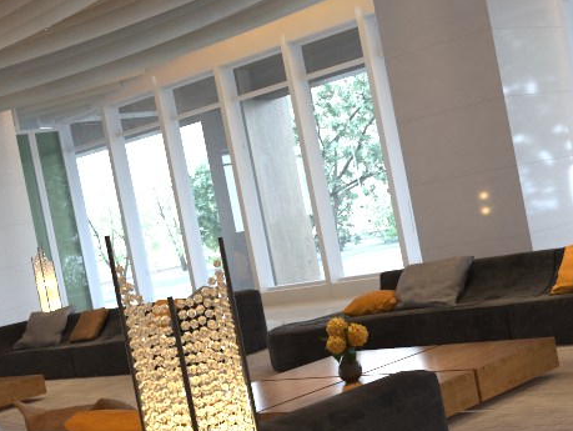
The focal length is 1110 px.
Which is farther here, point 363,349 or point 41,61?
point 41,61

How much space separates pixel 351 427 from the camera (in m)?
3.28

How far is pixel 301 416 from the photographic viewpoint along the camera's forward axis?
3.21m

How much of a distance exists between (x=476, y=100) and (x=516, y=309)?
3.23m

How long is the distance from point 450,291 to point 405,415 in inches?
189

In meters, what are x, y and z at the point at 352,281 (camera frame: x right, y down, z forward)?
(0.88, 0.88, 14.65)

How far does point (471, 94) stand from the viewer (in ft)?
33.2

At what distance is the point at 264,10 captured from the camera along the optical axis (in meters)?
12.9

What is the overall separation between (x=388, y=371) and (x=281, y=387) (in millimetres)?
628

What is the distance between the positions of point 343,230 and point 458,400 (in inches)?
374

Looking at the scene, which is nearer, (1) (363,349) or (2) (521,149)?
(1) (363,349)

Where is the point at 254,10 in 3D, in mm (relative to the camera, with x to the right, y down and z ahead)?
(-379, -2402, 13073)

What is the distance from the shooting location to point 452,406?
17.8 feet

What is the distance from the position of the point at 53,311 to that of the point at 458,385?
305 inches

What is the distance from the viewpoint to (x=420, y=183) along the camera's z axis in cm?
1065

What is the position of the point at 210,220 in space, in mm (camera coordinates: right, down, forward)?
(-1147, 78, 16742)

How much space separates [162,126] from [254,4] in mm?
4316

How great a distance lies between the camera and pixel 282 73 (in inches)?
603

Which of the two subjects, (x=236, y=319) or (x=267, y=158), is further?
(x=267, y=158)

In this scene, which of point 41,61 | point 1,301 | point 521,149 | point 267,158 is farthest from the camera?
point 1,301

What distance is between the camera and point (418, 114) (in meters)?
10.6

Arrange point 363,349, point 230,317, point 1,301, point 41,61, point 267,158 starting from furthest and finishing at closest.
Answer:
point 1,301 > point 267,158 > point 41,61 > point 363,349 > point 230,317

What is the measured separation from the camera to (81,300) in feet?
60.6
